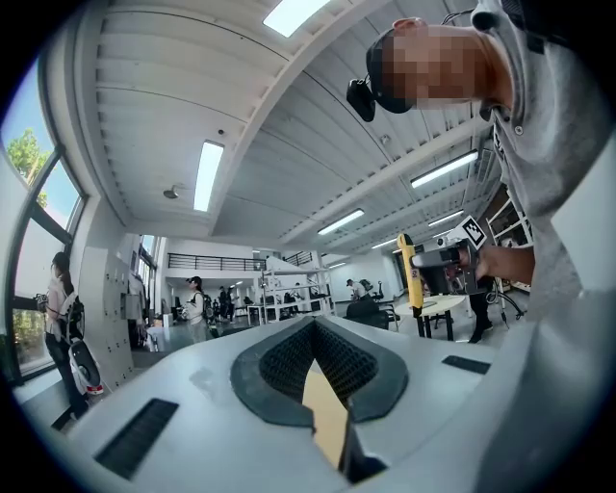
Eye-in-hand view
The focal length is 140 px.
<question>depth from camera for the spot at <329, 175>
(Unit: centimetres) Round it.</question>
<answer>220</answer>
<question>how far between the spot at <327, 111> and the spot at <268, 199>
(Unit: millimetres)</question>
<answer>1730</answer>
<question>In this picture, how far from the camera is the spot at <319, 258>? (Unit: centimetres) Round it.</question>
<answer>462</answer>
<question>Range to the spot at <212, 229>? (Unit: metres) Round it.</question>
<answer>2.75</answer>
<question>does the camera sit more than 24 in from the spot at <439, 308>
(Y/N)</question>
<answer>Y</answer>
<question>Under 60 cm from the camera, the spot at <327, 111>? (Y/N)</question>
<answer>N</answer>
